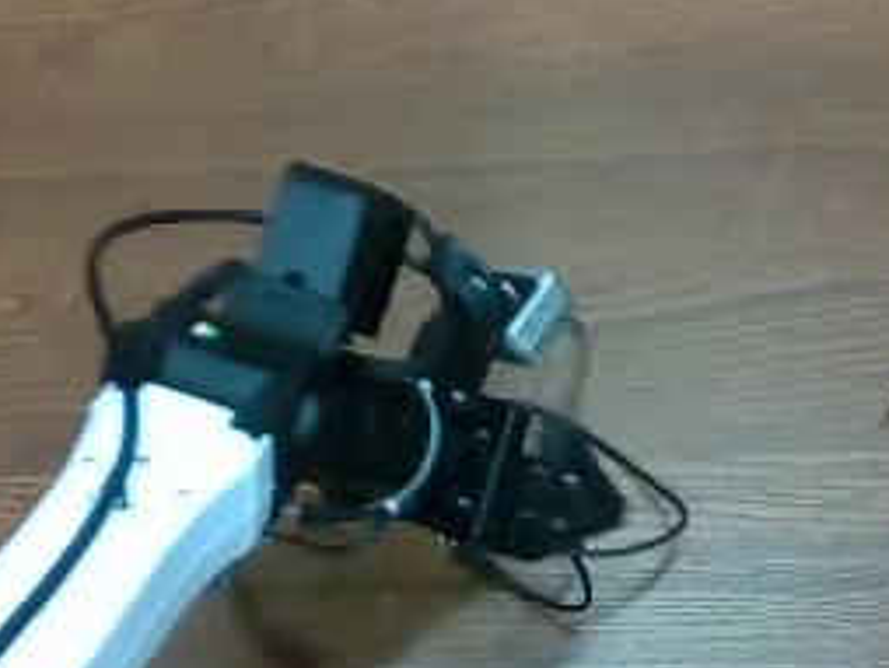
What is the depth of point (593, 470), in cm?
74.2
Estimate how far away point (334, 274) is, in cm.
63.2
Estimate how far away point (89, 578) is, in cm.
49.7
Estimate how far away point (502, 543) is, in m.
0.711
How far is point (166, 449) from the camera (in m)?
0.539
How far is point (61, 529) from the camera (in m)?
0.508
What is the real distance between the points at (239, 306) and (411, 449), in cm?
10.2
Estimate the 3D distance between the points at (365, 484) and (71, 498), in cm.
18.9
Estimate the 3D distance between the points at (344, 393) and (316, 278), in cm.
5.4
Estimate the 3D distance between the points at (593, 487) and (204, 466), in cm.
25.5
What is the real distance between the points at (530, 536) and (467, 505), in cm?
3.1
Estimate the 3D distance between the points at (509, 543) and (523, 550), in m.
0.008
